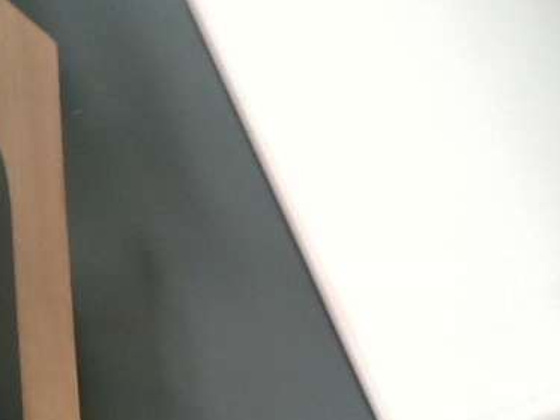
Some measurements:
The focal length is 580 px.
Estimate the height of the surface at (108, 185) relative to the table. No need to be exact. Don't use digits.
Zero millimetres
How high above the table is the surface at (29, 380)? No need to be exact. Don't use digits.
One hundred eighty-five millimetres
